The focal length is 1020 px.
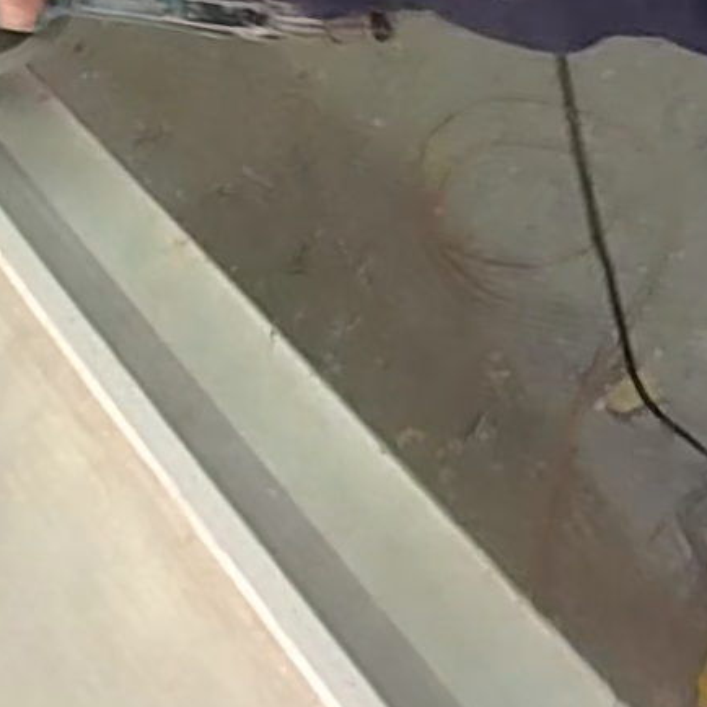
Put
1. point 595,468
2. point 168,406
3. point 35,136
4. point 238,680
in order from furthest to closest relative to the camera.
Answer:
point 595,468 > point 35,136 > point 168,406 > point 238,680

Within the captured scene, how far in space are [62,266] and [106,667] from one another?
20.4cm

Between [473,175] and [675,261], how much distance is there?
33.4 centimetres

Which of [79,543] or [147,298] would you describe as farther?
[147,298]

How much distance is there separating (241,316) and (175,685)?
178mm

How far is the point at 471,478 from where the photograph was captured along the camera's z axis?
1.401 meters

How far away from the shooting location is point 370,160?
169.1 cm

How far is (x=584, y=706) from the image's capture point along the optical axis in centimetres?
43.3

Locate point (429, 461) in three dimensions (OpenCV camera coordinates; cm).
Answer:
(10.0, 14.4, 142.5)

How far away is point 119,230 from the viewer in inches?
21.04

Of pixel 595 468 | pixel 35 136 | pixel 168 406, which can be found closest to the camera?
pixel 168 406

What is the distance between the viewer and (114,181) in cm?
55.3

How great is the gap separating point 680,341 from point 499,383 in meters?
0.280

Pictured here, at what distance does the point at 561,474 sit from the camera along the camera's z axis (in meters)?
1.406

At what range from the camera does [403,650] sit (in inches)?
17.41

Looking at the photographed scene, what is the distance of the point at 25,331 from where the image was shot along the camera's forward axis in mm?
512

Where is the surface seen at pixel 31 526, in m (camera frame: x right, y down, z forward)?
(-0.150, 0.080, 0.470)

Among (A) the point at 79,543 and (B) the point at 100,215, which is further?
(B) the point at 100,215

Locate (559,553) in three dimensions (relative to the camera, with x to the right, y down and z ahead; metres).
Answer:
(0.259, 0.251, 1.357)

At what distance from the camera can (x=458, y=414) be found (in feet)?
4.751

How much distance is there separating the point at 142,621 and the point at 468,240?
1.213m

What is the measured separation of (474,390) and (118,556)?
40.71 inches
